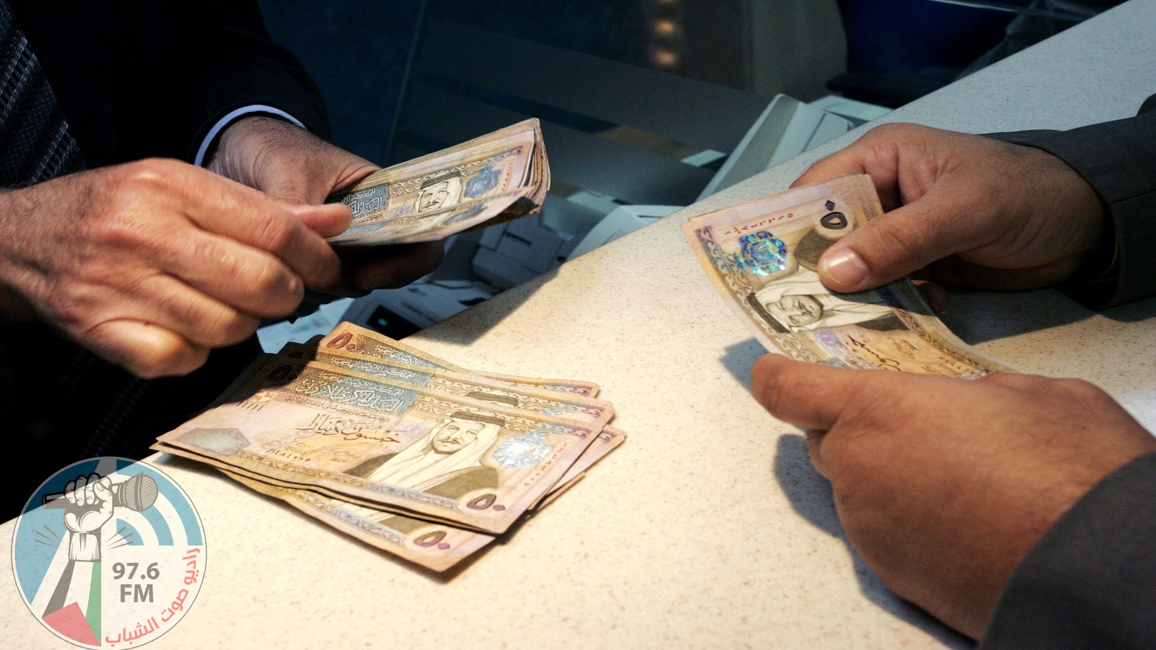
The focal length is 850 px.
Along its longest axis, how long is the banknote on counter at <400, 441>?
a. 55cm
b. 15cm
c. 29cm
-> b
